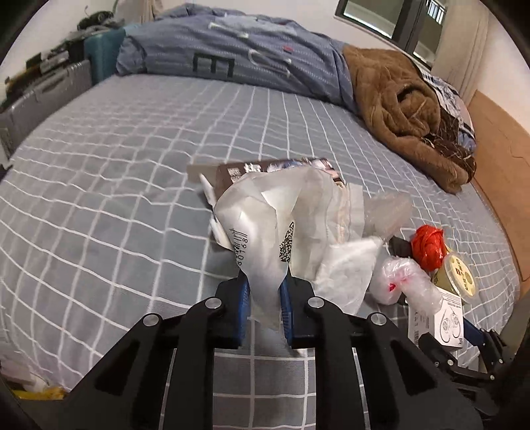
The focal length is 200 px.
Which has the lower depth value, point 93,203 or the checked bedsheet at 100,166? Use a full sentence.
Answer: Comparing point 93,203 with the checked bedsheet at 100,166, the nearer to the camera is point 93,203.
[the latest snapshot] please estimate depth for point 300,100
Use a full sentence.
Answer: Measured from the camera, point 300,100 is 60.5 centimetres away.
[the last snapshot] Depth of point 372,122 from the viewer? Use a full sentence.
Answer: In camera coordinates, point 372,122 has a depth of 56.2 centimetres.
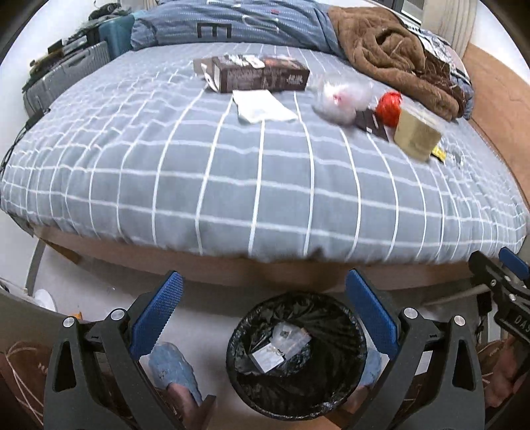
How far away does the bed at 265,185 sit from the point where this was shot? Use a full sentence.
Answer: The z-distance from the camera to the bed at 265,185 is 17.6 centimetres.
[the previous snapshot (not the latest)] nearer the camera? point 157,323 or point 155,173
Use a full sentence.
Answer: Out of point 157,323 and point 155,173, closest to the camera is point 157,323.
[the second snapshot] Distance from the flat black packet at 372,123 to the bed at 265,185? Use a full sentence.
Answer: From the bed at 265,185 to the flat black packet at 372,123 it is 22.6 centimetres.
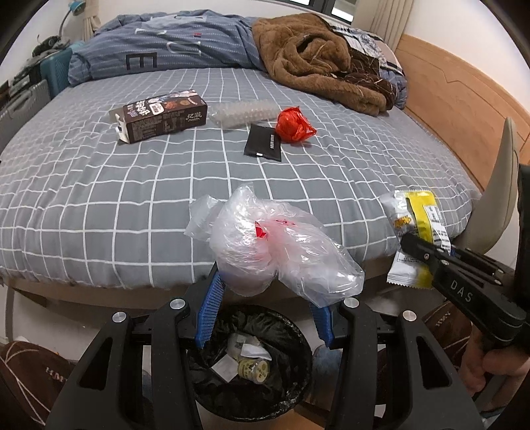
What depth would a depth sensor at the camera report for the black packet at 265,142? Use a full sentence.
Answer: Seen from the camera, the black packet at 265,142 lies at a depth of 33.3 centimetres.
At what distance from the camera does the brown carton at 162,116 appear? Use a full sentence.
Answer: The brown carton at 162,116 lies at roughly 27.9 centimetres from the camera.
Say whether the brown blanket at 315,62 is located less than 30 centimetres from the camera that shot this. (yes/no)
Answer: No
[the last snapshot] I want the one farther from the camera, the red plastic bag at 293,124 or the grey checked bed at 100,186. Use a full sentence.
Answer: Measured from the camera, the farther of the red plastic bag at 293,124 and the grey checked bed at 100,186 is the red plastic bag.
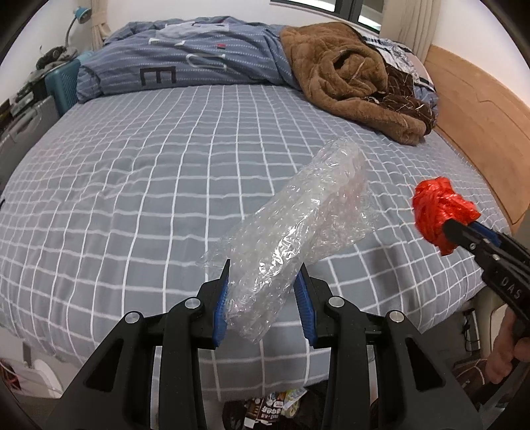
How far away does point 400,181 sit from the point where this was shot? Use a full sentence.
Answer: The camera is separated from point 400,181 by 39.3 centimetres.
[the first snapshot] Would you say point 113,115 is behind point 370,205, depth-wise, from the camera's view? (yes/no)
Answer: Yes
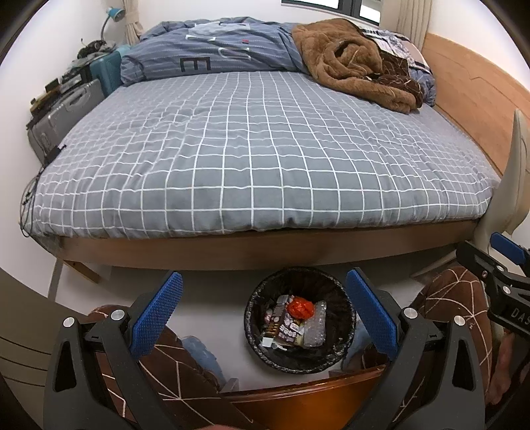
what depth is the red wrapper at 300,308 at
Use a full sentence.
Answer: The red wrapper at 300,308 has a depth from the camera of 54.1 centimetres.
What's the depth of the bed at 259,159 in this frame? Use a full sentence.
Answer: The bed at 259,159 appears at a camera distance of 35.0 centimetres.
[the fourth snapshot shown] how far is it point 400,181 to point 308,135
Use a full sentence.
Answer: distance from point 400,181 to point 308,135 is roughly 24.7 centimetres
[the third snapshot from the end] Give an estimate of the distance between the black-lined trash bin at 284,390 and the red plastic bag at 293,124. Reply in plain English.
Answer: Straight-line distance, the black-lined trash bin at 284,390 to the red plastic bag at 293,124: 54.8 centimetres.
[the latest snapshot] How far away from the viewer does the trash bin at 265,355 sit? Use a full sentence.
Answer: From where the picture was taken, the trash bin at 265,355 is about 38.8 centimetres away.
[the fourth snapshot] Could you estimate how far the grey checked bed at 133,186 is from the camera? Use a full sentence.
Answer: The distance between the lens and the grey checked bed at 133,186 is 27.8 centimetres.
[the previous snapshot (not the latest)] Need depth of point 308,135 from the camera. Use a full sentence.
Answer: The camera sees point 308,135 at a depth of 45.0 centimetres.
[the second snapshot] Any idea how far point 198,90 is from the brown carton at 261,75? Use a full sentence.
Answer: The vector from point 198,90 to the brown carton at 261,75 has a length of 10.0 centimetres.
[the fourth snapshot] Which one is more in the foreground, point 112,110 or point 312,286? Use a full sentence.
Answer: Comparing point 112,110 with point 312,286, the nearer to the camera is point 312,286.
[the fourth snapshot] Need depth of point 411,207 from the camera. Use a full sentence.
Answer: The distance from the camera to point 411,207 is 34.3 centimetres.
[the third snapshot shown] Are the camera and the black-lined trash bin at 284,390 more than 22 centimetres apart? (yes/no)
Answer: Yes
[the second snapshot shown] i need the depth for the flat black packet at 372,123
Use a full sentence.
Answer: Seen from the camera, the flat black packet at 372,123 lies at a depth of 26.3 centimetres.
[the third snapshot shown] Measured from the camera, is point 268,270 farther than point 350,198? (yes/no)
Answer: No
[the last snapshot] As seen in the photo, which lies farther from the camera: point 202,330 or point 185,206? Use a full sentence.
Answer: Between point 202,330 and point 185,206, the greater distance from the camera belongs to point 202,330.
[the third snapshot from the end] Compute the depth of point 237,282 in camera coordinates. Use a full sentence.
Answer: Along the camera's viewing axis, point 237,282 is 9.5 centimetres out.
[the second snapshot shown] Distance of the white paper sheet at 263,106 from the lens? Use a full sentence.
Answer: The depth of the white paper sheet at 263,106 is 24.6 centimetres.
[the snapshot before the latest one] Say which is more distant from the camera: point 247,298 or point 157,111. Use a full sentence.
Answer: Of point 247,298 and point 157,111, the one farther from the camera is point 157,111.
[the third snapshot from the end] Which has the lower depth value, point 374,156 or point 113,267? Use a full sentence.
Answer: Of point 113,267 and point 374,156, the one nearer the lens is point 113,267.
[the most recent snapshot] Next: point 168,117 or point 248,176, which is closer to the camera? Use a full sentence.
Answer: Looking at point 168,117 and point 248,176, the camera sits closer to point 248,176.
